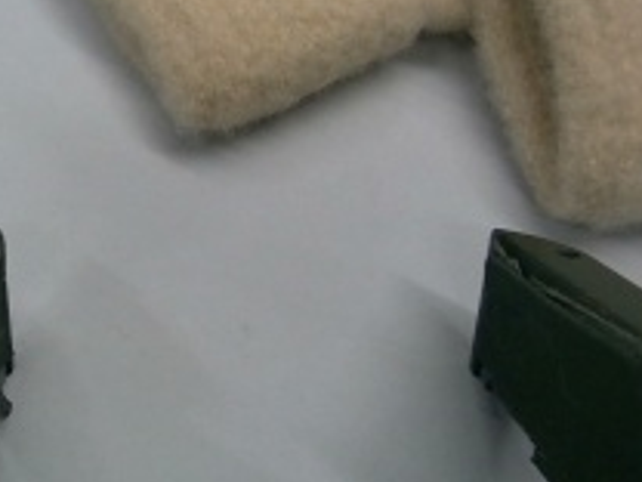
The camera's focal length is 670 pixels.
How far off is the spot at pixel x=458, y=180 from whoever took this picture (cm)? 13.2 cm
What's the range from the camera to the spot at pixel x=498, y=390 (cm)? 9.8 cm
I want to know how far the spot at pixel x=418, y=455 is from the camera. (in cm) 10.6 cm
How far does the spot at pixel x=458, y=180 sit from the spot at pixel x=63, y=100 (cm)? 7.7 cm
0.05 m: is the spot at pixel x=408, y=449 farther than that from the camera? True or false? true
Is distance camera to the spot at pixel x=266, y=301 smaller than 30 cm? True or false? true
